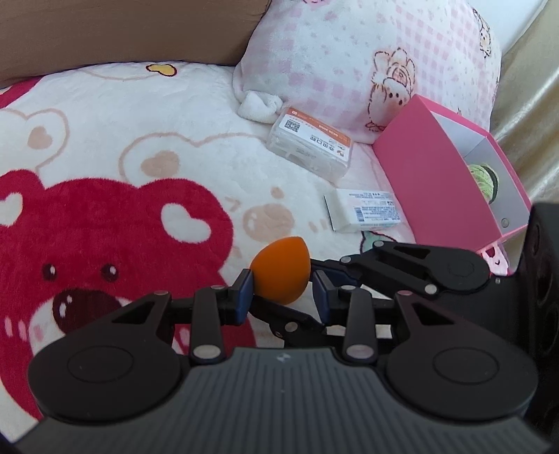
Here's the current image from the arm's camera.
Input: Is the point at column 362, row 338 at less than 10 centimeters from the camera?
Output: Yes.
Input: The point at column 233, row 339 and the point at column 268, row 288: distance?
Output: About 0.054 meters.
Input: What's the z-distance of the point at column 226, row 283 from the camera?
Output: About 0.185 meters.
